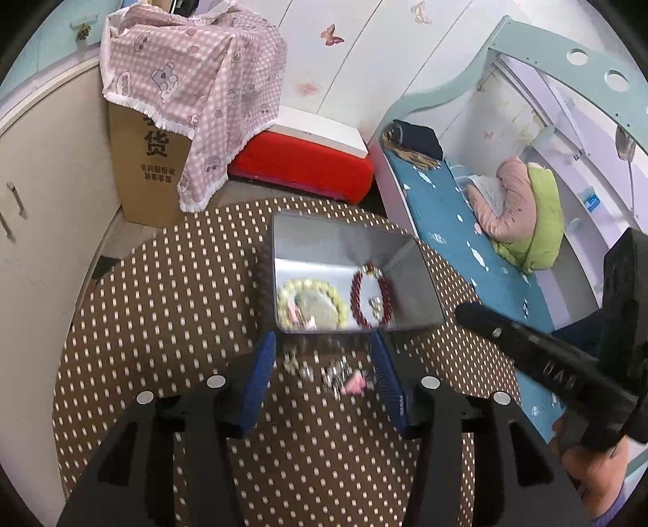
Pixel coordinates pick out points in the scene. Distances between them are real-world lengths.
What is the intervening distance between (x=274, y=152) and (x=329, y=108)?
0.49 metres

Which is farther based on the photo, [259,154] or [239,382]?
[259,154]

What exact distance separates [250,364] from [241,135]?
984mm

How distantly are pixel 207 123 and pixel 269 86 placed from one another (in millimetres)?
640

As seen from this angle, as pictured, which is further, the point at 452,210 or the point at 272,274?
the point at 452,210

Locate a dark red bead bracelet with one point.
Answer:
(370, 300)

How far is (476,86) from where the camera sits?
103.3cm

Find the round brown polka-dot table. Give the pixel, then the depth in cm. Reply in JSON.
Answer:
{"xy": [170, 308], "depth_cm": 17.9}

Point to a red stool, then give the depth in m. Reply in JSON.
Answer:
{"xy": [304, 162], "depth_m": 1.194}

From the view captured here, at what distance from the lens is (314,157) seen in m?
1.18

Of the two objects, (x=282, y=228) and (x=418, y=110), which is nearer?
(x=282, y=228)

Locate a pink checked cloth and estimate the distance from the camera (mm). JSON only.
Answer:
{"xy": [189, 90], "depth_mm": 459}

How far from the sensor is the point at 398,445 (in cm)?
18.5

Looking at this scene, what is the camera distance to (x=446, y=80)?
1.04 metres

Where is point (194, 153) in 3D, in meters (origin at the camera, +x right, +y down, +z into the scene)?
(-0.353, -0.318, 0.555)

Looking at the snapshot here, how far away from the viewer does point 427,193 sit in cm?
114.3

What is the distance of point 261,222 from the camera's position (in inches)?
10.40

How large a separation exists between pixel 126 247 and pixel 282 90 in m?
1.16

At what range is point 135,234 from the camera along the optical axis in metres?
0.89

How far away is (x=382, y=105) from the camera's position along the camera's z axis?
124.5cm

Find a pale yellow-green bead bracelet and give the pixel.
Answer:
(312,302)

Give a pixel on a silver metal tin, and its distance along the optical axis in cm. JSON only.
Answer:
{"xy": [308, 232], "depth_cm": 21.1}

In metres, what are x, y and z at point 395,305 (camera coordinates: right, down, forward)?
(0.075, 0.036, 0.259)
